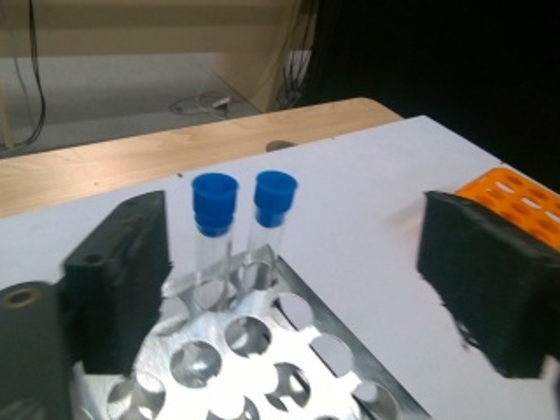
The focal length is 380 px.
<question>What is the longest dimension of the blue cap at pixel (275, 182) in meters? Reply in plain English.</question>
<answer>Probably 0.021 metres.</answer>
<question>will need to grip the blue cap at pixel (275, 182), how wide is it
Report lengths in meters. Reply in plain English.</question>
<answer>Something like 0.014 metres.</answer>
